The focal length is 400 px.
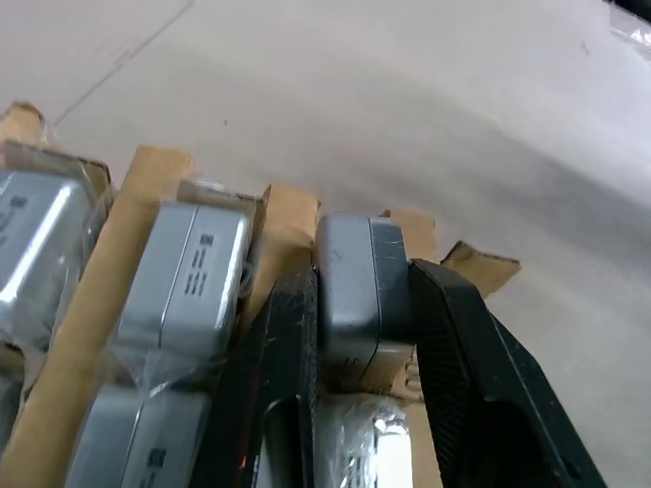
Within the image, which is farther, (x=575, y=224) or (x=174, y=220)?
(x=575, y=224)

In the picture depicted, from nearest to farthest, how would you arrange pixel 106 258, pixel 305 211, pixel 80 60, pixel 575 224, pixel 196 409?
pixel 196 409
pixel 106 258
pixel 305 211
pixel 80 60
pixel 575 224

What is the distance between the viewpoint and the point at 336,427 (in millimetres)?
90

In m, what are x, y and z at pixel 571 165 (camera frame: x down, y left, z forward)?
(-0.057, -0.173, 0.280)

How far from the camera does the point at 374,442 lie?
0.294 feet

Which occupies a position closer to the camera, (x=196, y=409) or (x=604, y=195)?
(x=196, y=409)

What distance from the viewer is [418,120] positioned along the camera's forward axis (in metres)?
0.256

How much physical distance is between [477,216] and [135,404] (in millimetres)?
198

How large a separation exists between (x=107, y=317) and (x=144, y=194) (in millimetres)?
39

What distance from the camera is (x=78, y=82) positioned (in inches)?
7.88

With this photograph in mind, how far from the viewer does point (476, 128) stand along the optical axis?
270mm

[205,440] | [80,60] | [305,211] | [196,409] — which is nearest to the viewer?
[205,440]

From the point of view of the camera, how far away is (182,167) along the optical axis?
0.422ft

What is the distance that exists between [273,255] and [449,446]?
6.8cm

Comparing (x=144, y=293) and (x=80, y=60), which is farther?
(x=80, y=60)

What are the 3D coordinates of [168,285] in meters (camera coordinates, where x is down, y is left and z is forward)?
(0.009, 0.037, 0.095)

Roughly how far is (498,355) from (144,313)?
0.241 ft

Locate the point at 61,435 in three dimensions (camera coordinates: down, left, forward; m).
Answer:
(0.040, 0.055, 0.083)

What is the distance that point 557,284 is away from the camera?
0.218 meters

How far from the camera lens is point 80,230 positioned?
0.110 m

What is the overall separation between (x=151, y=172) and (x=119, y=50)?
141mm

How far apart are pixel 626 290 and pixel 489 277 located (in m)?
0.158

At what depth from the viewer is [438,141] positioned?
25.2 cm
